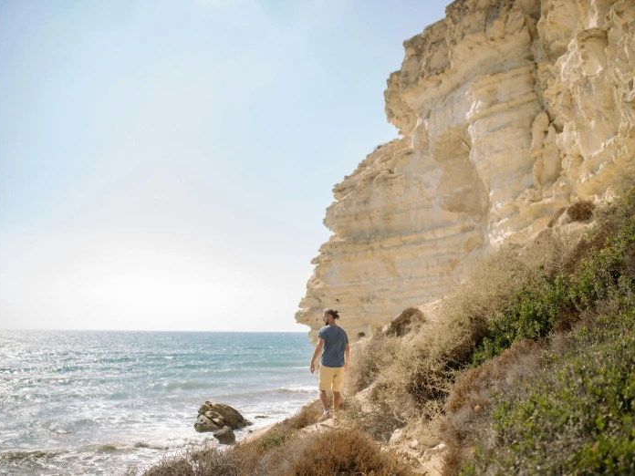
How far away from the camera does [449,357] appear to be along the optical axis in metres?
5.42

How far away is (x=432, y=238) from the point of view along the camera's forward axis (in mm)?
18022

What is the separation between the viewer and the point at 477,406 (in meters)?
3.74

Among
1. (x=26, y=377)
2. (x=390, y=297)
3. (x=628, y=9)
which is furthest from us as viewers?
(x=26, y=377)

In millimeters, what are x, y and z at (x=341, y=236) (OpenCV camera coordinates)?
(1346, -71, 21987)

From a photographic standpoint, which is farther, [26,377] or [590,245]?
[26,377]

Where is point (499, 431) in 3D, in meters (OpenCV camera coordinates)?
(1.34, 1.43, 2.92)

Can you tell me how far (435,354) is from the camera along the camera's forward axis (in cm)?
540

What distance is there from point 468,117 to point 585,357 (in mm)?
14133

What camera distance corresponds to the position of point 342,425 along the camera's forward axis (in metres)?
5.25

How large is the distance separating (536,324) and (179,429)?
42.7 ft

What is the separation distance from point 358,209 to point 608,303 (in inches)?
684

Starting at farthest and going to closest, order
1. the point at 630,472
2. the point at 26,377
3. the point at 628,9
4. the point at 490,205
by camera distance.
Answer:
the point at 26,377 → the point at 490,205 → the point at 628,9 → the point at 630,472

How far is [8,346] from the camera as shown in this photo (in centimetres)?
7154

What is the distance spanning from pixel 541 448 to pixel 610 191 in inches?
337

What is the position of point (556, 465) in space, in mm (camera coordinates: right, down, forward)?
(1377, 1313, 2291)

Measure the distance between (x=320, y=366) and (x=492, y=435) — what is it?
3901 millimetres

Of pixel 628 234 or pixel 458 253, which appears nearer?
pixel 628 234

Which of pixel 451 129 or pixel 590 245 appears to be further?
pixel 451 129

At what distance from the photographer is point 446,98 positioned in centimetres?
1719

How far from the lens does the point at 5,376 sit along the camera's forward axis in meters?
30.2

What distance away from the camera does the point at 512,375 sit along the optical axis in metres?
3.89

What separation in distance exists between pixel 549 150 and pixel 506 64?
432cm
